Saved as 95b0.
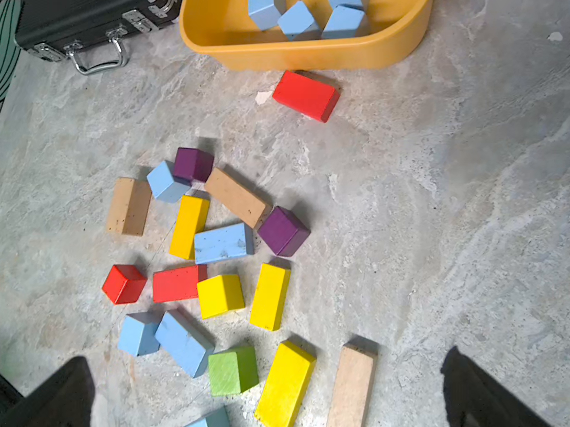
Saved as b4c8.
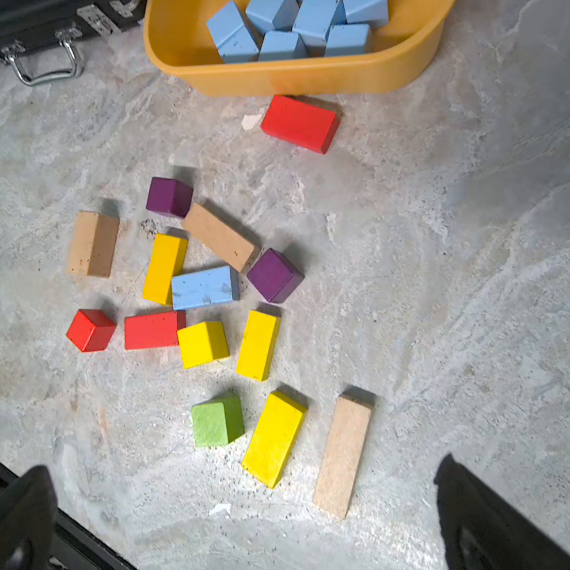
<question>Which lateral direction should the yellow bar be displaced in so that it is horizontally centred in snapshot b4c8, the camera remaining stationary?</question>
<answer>right</answer>
